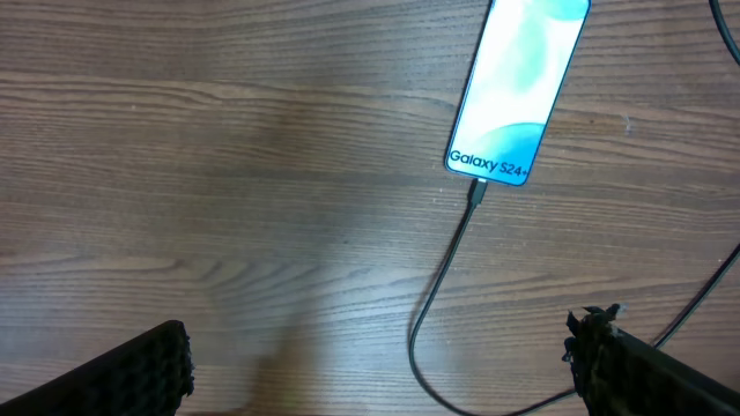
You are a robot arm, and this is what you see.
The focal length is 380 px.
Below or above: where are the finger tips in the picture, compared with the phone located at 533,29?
below
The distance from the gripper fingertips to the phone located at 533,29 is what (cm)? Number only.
29.4
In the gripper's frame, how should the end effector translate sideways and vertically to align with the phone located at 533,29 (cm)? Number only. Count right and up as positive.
[12.8, 7.0]
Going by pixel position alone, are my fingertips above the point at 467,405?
yes
